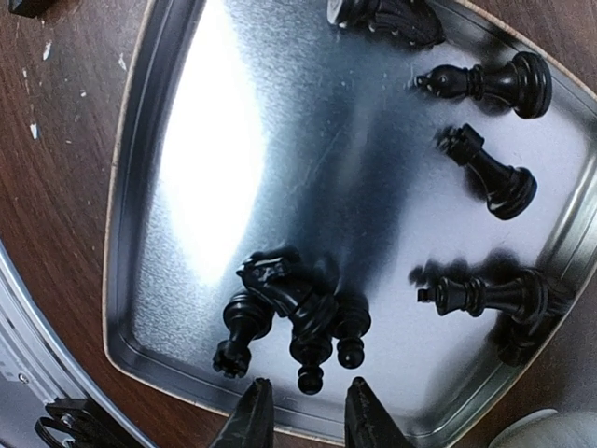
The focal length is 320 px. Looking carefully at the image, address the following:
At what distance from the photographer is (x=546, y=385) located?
0.123 m

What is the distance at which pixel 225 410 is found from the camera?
0.381 ft

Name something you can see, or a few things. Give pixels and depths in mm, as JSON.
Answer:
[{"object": "tray", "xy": [210, 159], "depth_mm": 93}]

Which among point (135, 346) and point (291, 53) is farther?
point (135, 346)

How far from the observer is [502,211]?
78 millimetres

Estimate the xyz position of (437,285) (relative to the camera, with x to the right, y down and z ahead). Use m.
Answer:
(0.044, 0.021, 0.095)

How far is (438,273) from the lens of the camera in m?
0.102

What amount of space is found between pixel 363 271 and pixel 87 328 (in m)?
0.135

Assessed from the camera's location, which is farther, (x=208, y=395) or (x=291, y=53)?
(x=208, y=395)

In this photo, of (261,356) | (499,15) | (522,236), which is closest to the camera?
(499,15)

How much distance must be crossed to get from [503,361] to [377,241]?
0.078m

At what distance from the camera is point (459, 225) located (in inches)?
3.77

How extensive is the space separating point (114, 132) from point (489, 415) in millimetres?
222

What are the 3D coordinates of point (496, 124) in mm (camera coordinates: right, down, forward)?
(60, -30, 83)

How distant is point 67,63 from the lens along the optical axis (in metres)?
0.084

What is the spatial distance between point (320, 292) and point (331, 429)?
0.074 m

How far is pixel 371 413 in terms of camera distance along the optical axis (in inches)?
2.70

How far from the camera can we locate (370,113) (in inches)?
3.37
